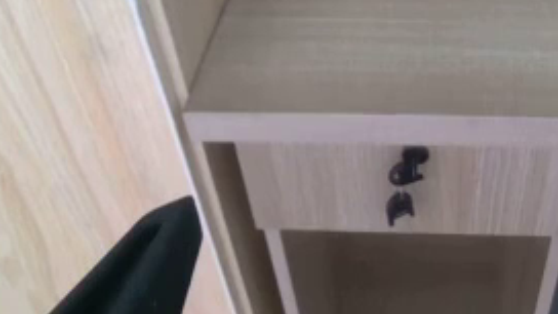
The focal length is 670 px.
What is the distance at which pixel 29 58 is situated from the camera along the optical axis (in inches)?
20.98

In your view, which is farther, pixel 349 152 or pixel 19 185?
pixel 19 185

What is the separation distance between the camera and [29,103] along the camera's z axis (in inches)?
22.09

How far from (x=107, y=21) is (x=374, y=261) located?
0.718m

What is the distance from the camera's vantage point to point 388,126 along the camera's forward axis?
0.517 m

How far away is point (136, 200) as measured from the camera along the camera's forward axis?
61.5 cm

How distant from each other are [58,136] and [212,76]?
0.425 ft

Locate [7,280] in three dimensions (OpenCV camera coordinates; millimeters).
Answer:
(-268, 127, 724)

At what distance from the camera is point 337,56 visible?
0.576m

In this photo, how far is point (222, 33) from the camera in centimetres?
61.8

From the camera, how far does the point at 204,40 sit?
0.594 metres

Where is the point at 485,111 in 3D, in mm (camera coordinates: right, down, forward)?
(157, -34, 504)

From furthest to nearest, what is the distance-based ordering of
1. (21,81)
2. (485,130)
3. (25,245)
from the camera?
(25,245), (21,81), (485,130)

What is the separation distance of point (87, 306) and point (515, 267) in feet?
2.710

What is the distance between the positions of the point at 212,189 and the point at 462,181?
0.216 metres

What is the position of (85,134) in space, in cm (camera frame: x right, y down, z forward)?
(-14.8, -1.5, 57.3)

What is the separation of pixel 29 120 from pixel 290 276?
28.4 cm

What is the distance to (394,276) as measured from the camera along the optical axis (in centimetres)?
108.8

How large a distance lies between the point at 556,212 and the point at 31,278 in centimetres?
51.4

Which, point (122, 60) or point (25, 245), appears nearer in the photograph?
point (122, 60)

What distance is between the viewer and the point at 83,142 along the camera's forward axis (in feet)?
1.904

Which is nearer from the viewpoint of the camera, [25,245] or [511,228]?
[511,228]

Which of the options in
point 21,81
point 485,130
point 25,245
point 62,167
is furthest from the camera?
point 25,245
